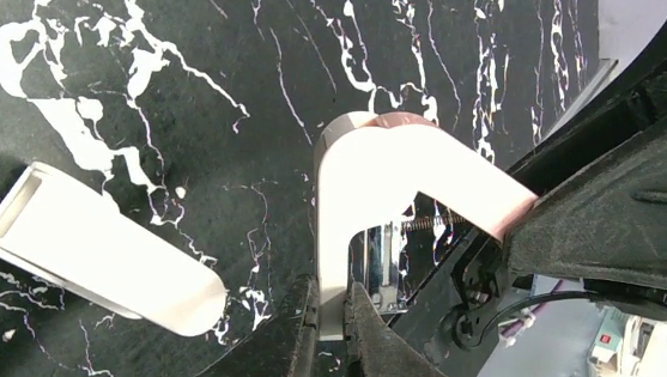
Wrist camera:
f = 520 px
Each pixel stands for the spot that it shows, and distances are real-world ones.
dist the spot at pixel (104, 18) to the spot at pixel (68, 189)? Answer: 6.1 cm.
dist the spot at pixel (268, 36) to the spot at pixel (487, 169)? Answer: 12.2 cm.
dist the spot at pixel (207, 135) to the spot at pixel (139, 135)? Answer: 2.8 cm.
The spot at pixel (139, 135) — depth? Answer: 18.0 cm.
